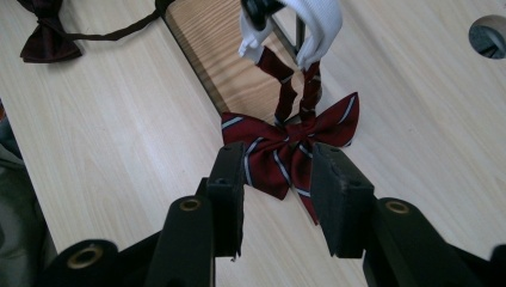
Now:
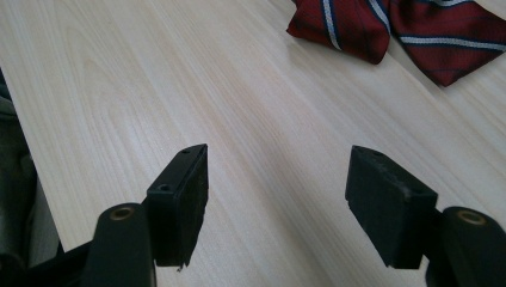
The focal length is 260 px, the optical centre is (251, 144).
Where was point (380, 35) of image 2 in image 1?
[282, 186]
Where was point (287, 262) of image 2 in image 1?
out of view
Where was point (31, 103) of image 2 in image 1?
[47, 188]
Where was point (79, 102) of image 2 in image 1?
[82, 193]
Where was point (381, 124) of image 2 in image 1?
[278, 240]
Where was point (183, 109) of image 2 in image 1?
[154, 210]
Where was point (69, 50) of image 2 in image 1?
[74, 149]
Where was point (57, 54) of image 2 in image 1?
[65, 150]
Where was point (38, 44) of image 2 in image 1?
[50, 139]
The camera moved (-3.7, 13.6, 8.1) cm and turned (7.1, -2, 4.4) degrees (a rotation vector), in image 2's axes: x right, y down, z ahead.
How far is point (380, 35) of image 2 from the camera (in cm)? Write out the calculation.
In image 1: (282, 186)
Lens distortion: small
Without the rotation = (282, 186) rotated by (-7.1, 2, -4.4) degrees = (297, 217)
Disparity in y = 217 - 35 = 182 px
Pixels from centre = 217 - 144 = 73 px
Depth = (focal length * move down - pixels from centre * move ahead) / disparity = (260 * 13.6 - 73 * 8.1) / 182 = (3536 - 591.3) / 182 = 2944.7 / 182 = 16.2 cm
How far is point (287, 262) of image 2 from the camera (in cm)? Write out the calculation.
In image 1: out of view, so can't triangulate
Estimated depth ~ 14.9 cm
